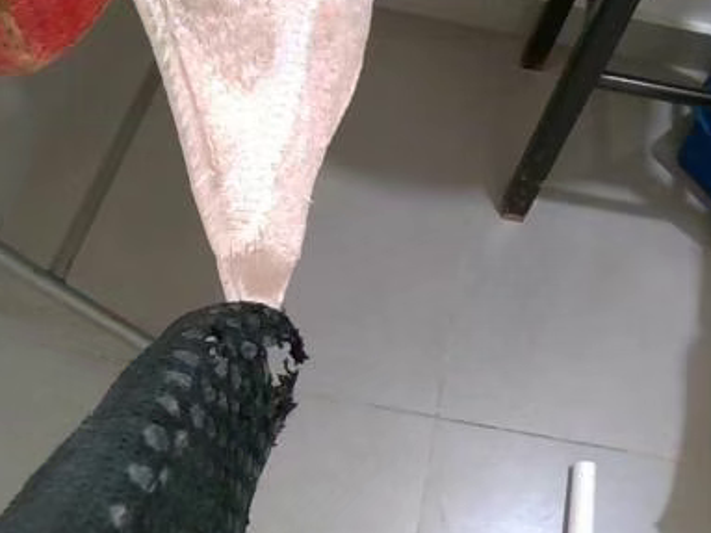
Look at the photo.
[INFO] the spot at pixel (602, 257) camera depth: 98.2 cm
[INFO] camera range gap the spot at pixel (507, 376) over the spot at pixel (104, 461): 83.6 cm
[INFO] range to the spot at pixel (437, 491): 83.7 cm
